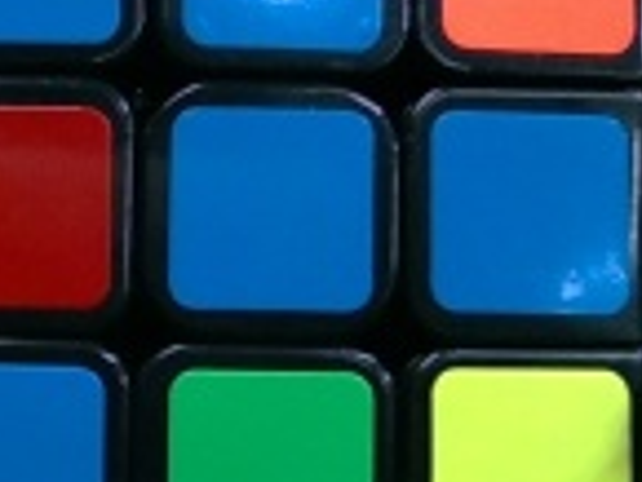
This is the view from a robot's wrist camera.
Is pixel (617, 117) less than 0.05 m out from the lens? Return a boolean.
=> false
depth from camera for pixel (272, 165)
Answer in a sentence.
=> It's 0.079 m away.
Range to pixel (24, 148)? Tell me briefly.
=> Somewhere near 0.076 m.
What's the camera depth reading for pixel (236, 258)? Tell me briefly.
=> 0.079 m.
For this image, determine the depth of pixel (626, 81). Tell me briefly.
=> Depth: 0.087 m.
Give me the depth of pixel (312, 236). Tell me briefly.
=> About 0.080 m.
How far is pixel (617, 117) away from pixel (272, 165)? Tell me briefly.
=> About 0.029 m.
